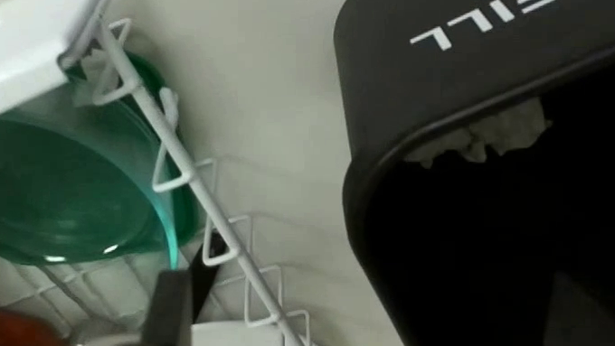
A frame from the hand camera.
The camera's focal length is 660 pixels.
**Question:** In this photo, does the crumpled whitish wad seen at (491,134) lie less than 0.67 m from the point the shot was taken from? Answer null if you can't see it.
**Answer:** yep

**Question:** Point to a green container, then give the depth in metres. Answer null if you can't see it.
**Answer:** (57,182), 0.363 m

